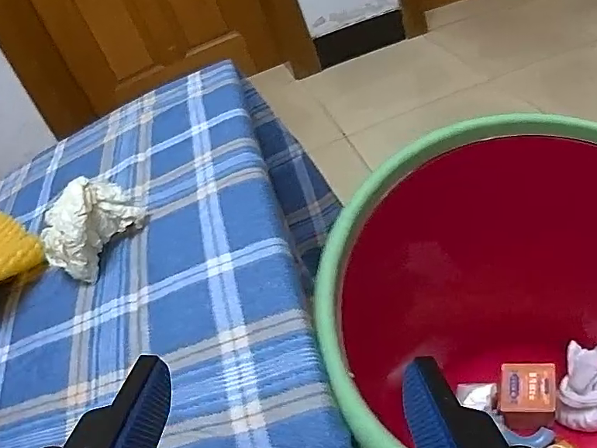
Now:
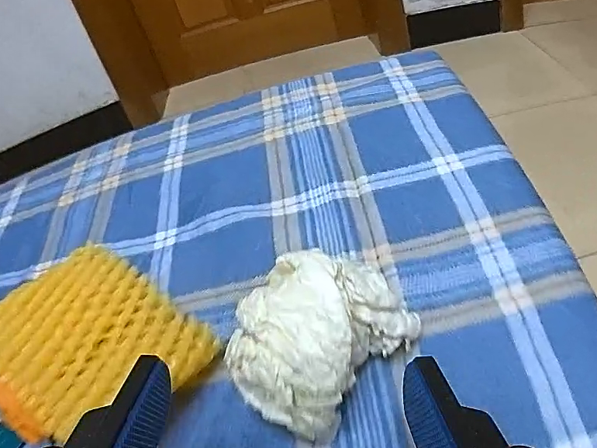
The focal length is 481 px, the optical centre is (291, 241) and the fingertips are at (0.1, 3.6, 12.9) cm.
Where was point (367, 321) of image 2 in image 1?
[105, 209]
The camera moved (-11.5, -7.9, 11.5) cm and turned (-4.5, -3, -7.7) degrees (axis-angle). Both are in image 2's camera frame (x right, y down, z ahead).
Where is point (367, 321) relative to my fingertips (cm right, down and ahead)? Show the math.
In image 1: (105, 209)
Lens distortion: too large to triangulate
Depth by eye: about 15.6 cm
Right of the camera = (x - centre x) * depth / focal length = (367 - 291) * 15.6 / 481 = 2.5 cm
Down from the camera = (y - centre y) * depth / focal length = (321 - 241) * 15.6 / 481 = 2.6 cm
Offset = (right, down, depth) - fingertips = (2.5, 2.6, 15.6) - (0.1, 3.6, 12.9) = (2.4, -1.0, 2.7) cm
Is that point where the fingertips would close? no
